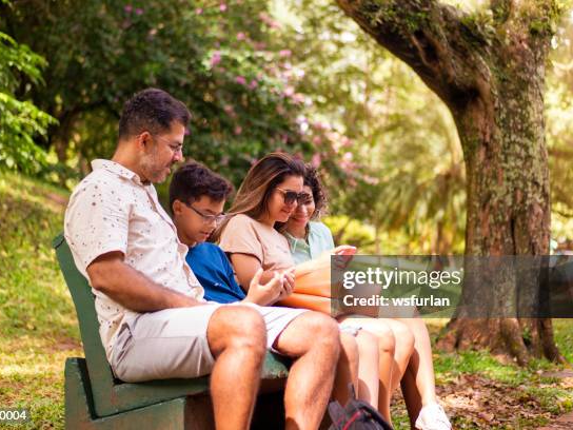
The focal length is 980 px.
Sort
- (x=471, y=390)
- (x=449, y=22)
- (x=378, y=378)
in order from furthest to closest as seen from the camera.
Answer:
(x=449, y=22), (x=471, y=390), (x=378, y=378)

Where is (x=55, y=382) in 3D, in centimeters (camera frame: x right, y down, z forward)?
(-158, 114, 669)

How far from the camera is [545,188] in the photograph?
325 inches

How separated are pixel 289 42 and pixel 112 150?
378 cm

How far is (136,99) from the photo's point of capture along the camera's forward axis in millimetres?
3774

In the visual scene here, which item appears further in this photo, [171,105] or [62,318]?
[62,318]

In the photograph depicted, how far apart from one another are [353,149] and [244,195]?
42.8 feet

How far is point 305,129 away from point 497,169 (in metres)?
7.01

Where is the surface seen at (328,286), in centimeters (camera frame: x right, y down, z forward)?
(19, 32, 446)

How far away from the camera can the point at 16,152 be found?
1004 cm

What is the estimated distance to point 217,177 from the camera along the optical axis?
4153 millimetres

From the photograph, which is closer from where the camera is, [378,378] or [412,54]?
[378,378]

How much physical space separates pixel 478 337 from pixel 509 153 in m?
1.56

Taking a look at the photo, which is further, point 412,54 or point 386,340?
point 412,54

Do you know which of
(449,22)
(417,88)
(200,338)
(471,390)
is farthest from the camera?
(417,88)

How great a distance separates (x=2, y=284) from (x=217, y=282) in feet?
19.1

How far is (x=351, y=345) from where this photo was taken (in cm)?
380

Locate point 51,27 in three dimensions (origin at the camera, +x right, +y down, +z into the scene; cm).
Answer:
(-325, -258, 1349)

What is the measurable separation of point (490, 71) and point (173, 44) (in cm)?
723

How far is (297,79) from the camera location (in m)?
15.4

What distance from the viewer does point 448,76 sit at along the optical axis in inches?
317

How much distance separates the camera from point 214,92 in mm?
14557

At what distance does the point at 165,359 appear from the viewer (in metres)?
3.31
